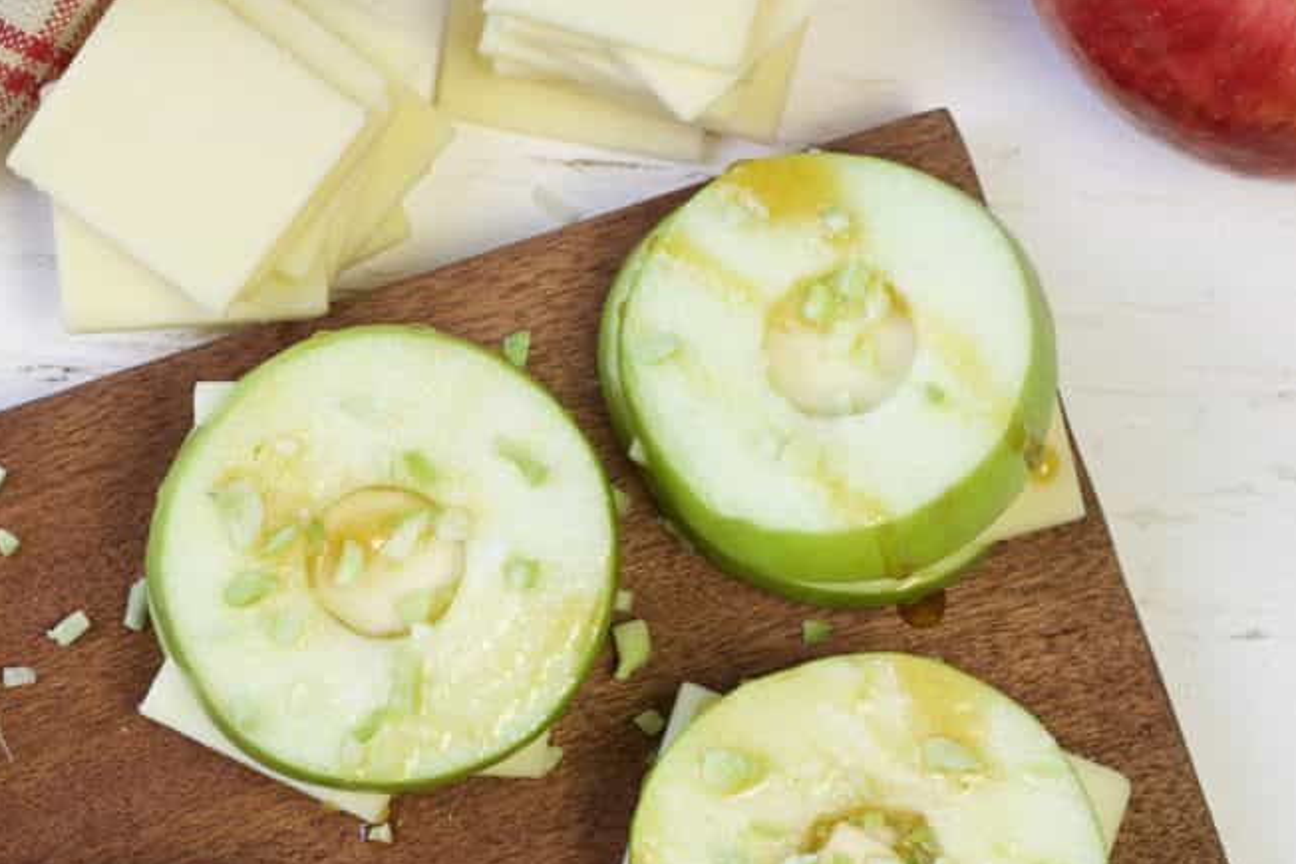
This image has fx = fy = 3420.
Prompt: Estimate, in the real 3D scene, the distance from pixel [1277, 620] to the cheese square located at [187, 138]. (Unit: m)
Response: About 0.200 metres.

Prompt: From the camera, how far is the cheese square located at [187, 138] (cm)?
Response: Around 53.6 centimetres.

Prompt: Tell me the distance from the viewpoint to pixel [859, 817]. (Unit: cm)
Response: Depth: 52.9 centimetres.

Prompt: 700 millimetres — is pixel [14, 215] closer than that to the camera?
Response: yes

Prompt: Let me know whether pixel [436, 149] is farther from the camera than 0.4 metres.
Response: yes

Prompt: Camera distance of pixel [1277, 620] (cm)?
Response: It's 57.2 centimetres away.

